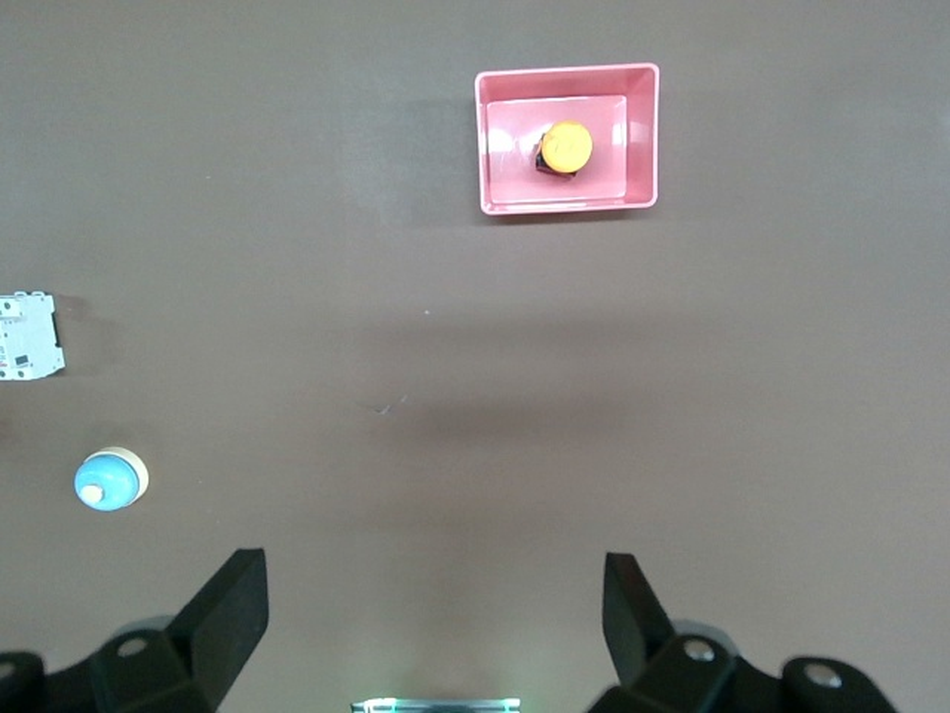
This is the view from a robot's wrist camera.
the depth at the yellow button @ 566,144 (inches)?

17.5 inches

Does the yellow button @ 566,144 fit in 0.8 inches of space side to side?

nope

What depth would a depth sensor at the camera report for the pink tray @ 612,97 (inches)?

20.1 inches

